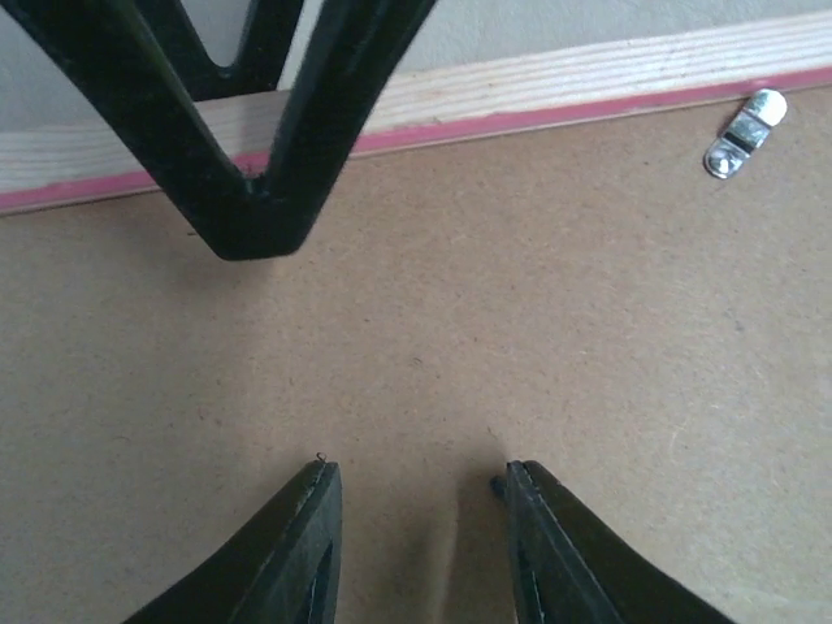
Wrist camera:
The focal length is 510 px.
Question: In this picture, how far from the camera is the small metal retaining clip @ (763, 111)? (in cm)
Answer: 12.3cm.

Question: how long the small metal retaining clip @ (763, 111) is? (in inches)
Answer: 1.0in.

